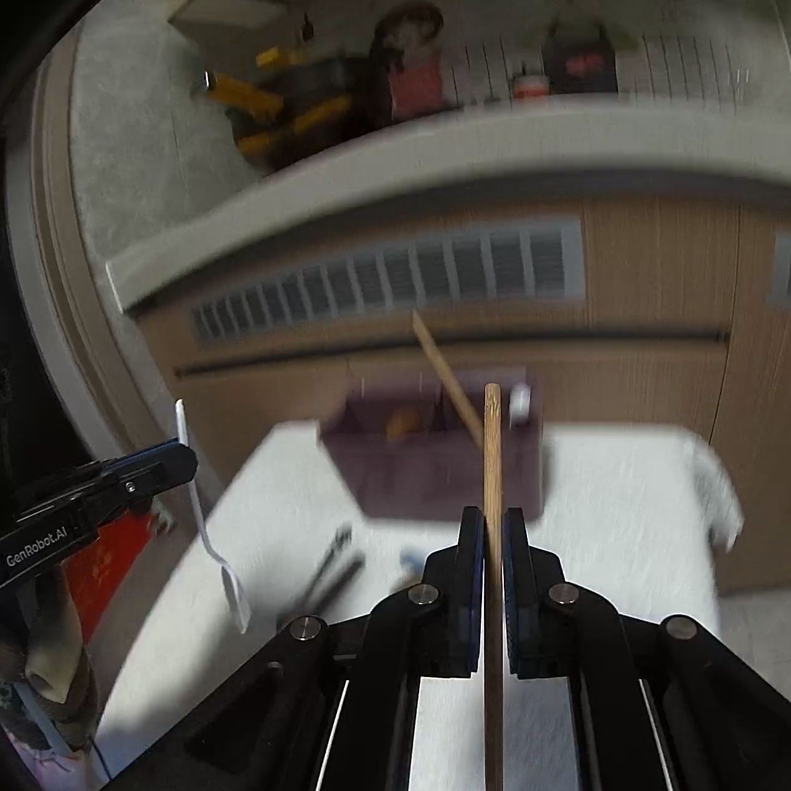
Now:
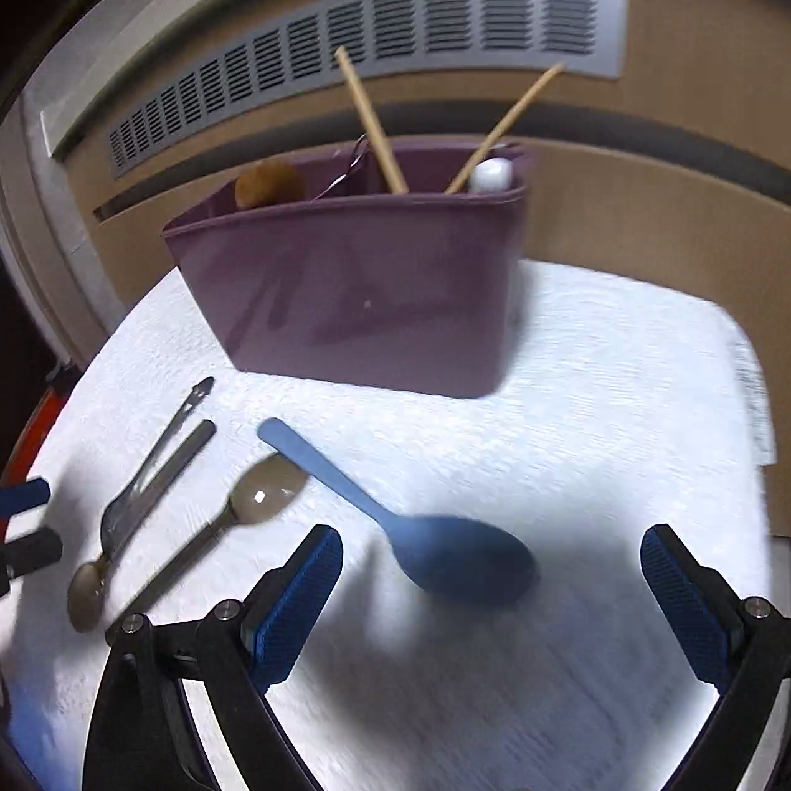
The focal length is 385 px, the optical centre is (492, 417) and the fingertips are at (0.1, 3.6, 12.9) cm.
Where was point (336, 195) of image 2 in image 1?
[439, 429]
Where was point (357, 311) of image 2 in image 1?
[446, 483]
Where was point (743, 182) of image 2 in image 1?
[679, 338]
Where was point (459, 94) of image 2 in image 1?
[485, 320]
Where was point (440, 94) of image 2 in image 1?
[472, 321]
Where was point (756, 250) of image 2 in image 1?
[697, 385]
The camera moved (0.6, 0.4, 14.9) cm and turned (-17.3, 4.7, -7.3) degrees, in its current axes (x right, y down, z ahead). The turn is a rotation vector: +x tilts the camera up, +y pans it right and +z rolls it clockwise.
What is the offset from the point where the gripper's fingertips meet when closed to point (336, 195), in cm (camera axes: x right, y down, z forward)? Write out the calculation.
Match in image 1: (439, 429)
Lens distortion: too large to triangulate
Depth ~ 16.9 cm
Right of the camera ~ -8.4 cm
Down from the camera ~ -11.9 cm
Offset = (right, down, depth) - fingertips = (-8.4, -11.9, 16.9) - (0.1, 3.6, 12.9) = (-8.5, -15.5, 4.0) cm
Between the fingers? no
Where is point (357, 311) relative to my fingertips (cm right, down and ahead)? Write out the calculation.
Match in image 1: (446, 483)
Lens distortion: too large to triangulate
Depth ~ 15.5 cm
Right of the camera ~ -5.8 cm
Down from the camera ~ -4.6 cm
Offset = (right, down, depth) - fingertips = (-5.8, -4.6, 15.5) - (0.1, 3.6, 12.9) = (-5.9, -8.2, 2.6) cm
Between the fingers? no
